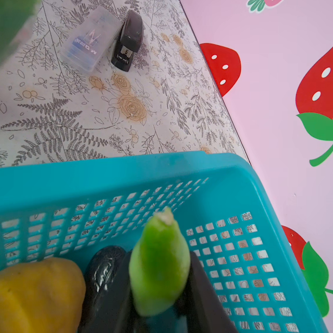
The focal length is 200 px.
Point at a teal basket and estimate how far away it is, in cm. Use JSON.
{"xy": [65, 172], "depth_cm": 9.7}
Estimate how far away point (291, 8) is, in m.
0.370
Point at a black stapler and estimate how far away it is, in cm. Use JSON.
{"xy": [128, 41], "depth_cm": 27.4}
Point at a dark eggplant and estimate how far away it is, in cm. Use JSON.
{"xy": [102, 273], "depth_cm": 14.8}
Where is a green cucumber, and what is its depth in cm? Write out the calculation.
Position in the image: (159, 273)
Edge pixels: (151, 217), (167, 309)
Apparent span = sqrt((167 - 151)^2 + (309 - 217)^2) = 93 px
Real span ≈ 3.3 cm
Distance = focal length * real span / apparent span = 200 * 3.3 / 93 = 7.1 cm
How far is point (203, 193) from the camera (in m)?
0.201
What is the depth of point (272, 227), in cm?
17.3
